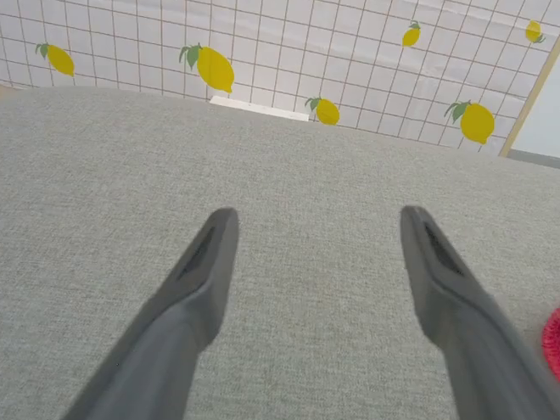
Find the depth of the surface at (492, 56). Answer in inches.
31.9 in
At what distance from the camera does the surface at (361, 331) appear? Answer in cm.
22.1 cm
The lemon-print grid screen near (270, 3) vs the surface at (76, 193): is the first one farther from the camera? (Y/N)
Y
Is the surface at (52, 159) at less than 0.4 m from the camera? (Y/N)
Y
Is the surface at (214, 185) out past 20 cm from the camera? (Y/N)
Y
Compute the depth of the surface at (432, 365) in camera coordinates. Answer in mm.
210 mm
